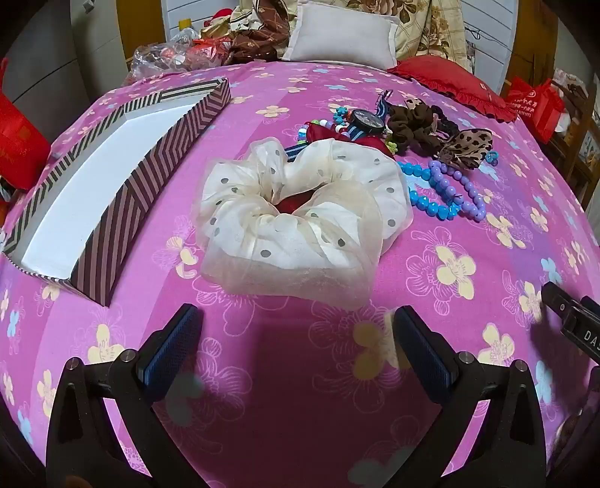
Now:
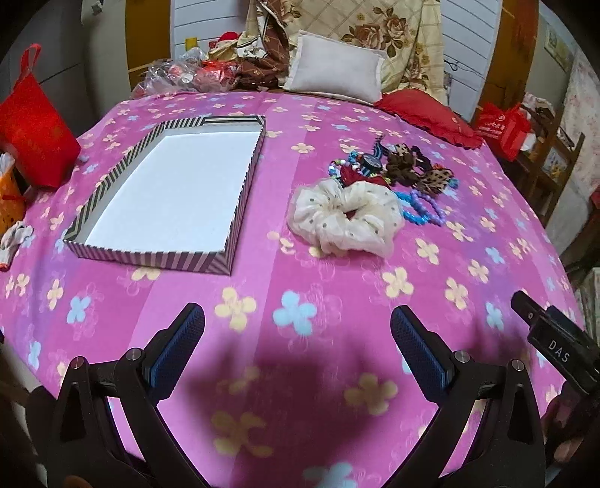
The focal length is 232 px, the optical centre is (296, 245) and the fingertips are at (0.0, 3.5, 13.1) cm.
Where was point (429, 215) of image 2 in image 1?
[460, 202]
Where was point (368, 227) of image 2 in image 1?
[318, 231]
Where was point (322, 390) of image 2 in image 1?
out of view
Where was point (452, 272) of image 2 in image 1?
[496, 311]
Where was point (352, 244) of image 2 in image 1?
[263, 275]
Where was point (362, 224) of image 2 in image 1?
[304, 225]
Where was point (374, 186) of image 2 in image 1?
[352, 147]
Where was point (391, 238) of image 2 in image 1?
[379, 252]
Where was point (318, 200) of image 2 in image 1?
[237, 180]
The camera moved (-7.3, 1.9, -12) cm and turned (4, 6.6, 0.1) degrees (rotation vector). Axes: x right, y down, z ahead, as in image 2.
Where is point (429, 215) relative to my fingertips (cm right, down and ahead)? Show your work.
Same point in image 1: (460, 202)
Lens distortion: too large to triangulate
Depth ≈ 28.8 cm
Right of the camera ≈ 18.9 cm
Down from the camera ≈ -4.3 cm
Offset = (right, down, depth) − fingertips = (18.9, -4.3, 28.8) − (0.0, 3.5, 13.1) = (18.9, -7.8, 15.7) cm
Would the fingertips close on that exact spot? no
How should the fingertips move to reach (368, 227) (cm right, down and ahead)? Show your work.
Same point in image 1: (318, 231)
Lens distortion: small
Without the rotation = (318, 231) rotated by (-4, -6.6, -0.1) degrees = (291, 247)
Disparity in x = 291 − 368 = -77 px
Pixels from centre = 291 − 296 = -5 px
Depth = (focal length × move right − pixels from centre × move ahead) / disparity = (232 × (-7.3) − (-5) × (-12)) / (-77) = (-1693.6 − 60) / (-77) = -1753.6 / (-77) = 22.8 cm
Right of the camera ≈ 7.2 cm
Down from the camera ≈ -1.9 cm
Offset = (right, down, depth) − fingertips = (7.2, -1.9, 22.8) − (0.0, 3.5, 13.1) = (7.2, -5.4, 9.7) cm
Would the fingertips close on that exact spot? no
